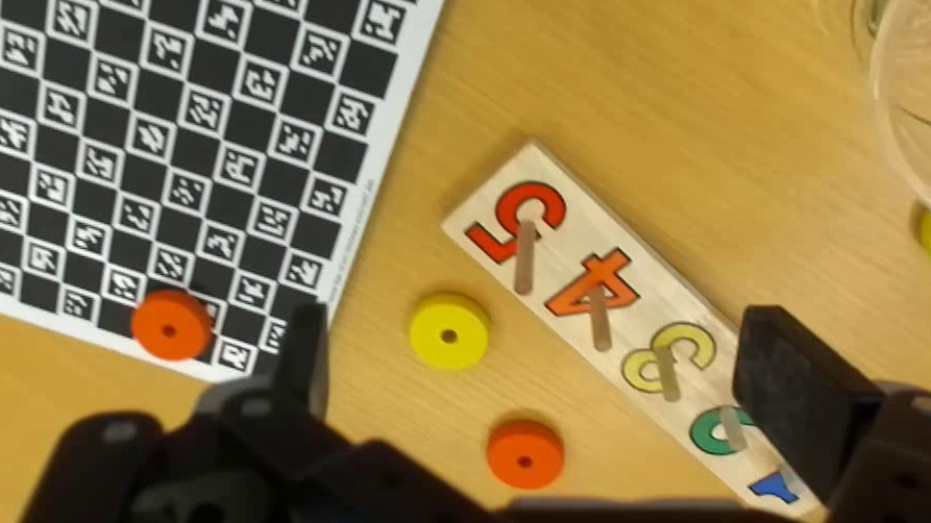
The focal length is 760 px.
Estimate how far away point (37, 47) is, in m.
0.315
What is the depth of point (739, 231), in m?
0.310
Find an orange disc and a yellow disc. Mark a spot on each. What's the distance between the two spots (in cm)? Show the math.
Orange disc: pixel (523, 454), depth ≈ 36.7 cm
Yellow disc: pixel (448, 332), depth ≈ 35.3 cm
Offset in the image plane ≈ 7.1 cm
Depth offset = 36.7 − 35.3 = 1.4 cm
Distance = √(offset in the image plane² + depth offset²) = √(7.1² + 1.4²) = 7.2 cm
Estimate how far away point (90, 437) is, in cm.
10.5
